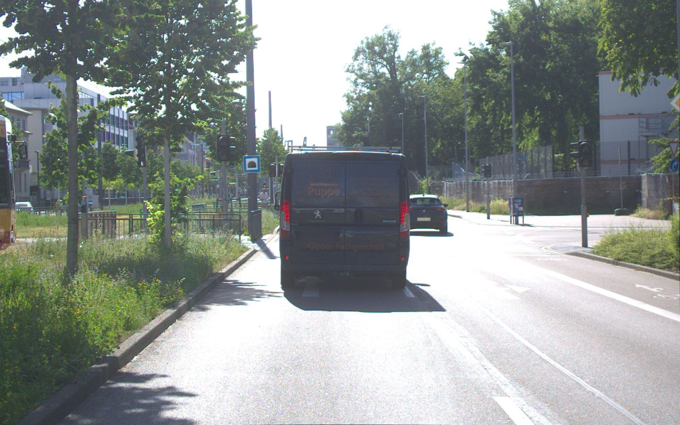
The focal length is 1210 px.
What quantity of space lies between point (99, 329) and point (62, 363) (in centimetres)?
221

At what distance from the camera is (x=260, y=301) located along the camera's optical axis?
16.8 metres

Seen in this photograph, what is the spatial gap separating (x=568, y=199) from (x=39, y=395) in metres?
64.3

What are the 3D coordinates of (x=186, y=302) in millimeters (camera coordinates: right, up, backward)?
(-1859, -1147, -14868)

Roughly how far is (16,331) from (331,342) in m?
3.34

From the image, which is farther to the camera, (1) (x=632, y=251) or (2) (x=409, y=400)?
(1) (x=632, y=251)

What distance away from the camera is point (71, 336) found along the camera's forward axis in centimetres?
1003

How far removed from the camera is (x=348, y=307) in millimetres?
16262

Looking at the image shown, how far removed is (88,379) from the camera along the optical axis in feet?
29.5

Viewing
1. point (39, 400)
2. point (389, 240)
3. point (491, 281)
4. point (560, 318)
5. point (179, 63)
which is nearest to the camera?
point (39, 400)

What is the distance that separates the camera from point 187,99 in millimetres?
25038

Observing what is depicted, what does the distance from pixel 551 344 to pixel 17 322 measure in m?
5.32

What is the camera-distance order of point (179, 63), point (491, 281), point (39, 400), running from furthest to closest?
point (179, 63)
point (491, 281)
point (39, 400)

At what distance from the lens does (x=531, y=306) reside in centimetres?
1688

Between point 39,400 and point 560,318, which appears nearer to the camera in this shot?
point 39,400

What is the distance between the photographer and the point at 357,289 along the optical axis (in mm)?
19251

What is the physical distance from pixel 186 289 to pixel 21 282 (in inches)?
78.7

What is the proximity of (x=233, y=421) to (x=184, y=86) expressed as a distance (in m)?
17.2

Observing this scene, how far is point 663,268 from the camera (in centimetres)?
2398

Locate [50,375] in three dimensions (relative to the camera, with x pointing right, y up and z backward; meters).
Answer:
(-2.12, -1.23, -8.94)

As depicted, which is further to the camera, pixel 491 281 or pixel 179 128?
pixel 179 128

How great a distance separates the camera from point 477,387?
960 centimetres

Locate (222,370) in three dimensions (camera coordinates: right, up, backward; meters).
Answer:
(-0.98, -1.37, -10.32)
